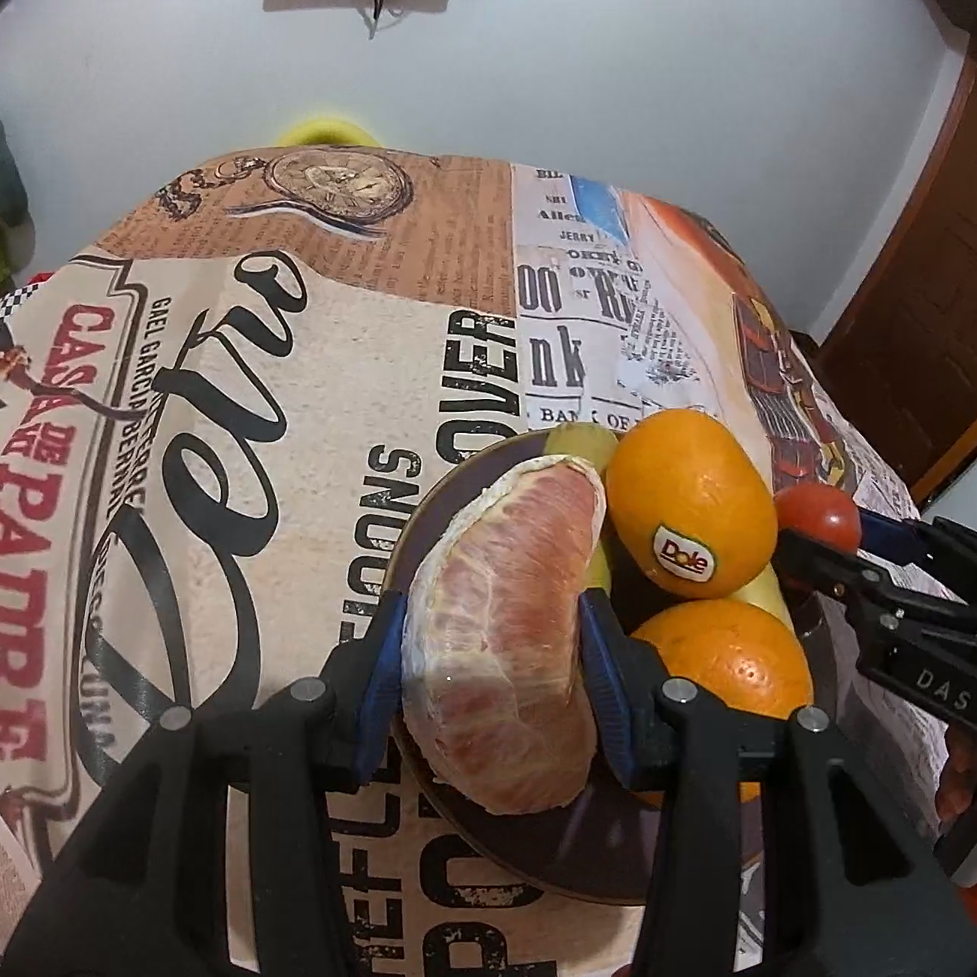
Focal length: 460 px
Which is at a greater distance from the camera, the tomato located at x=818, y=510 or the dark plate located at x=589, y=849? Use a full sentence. When the tomato located at x=818, y=510 and the dark plate located at x=589, y=849 are compared by camera distance, the farther is the tomato.
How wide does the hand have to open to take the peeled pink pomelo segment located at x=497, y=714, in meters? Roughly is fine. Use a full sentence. Width-wise, the peeled pink pomelo segment located at x=497, y=714 comes in at 0.04 m.
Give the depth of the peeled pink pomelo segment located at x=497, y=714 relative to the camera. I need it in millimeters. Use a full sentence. The camera sees the peeled pink pomelo segment located at x=497, y=714 at a depth of 89 mm.
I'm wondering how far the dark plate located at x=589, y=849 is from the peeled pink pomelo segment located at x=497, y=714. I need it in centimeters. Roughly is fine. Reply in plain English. Straight-line distance, the peeled pink pomelo segment located at x=497, y=714 to the dark plate located at x=589, y=849: 7 cm.
